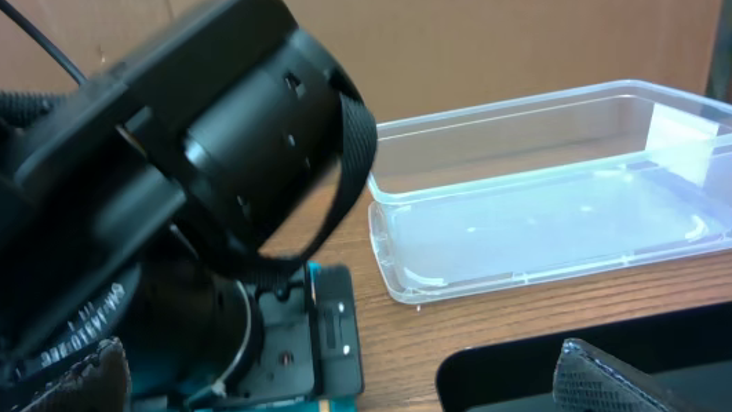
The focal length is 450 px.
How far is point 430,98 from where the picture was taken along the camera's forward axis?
0.60 metres

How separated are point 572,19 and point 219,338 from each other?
58.6cm

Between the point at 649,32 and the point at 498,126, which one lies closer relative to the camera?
the point at 498,126

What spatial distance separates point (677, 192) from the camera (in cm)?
37.0

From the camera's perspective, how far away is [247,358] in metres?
0.19

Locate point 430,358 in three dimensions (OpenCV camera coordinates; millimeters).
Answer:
(47, 112, 333)

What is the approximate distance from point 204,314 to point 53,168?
7.0 cm

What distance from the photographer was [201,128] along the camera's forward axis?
125 millimetres

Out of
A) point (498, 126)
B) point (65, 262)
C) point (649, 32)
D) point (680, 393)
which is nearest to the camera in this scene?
point (65, 262)

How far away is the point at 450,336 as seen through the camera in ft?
1.15

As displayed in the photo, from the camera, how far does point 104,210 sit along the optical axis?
0.382 ft

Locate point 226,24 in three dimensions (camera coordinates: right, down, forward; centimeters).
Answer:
(-4.0, -5.2, 12.4)

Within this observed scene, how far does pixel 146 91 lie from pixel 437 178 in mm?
433

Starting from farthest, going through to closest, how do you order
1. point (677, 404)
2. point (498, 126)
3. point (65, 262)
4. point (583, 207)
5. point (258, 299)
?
point (498, 126) → point (583, 207) → point (258, 299) → point (65, 262) → point (677, 404)

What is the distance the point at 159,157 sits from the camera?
0.12 m

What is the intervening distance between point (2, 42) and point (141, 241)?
58.3 cm

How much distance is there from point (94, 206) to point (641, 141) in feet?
1.75

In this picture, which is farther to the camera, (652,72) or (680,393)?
(652,72)

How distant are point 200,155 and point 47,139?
37 mm

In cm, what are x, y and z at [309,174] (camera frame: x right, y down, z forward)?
(-1.9, -1.0, 14.5)

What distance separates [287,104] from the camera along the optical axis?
0.13 m

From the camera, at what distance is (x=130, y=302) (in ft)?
0.38

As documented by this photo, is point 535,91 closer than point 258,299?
No
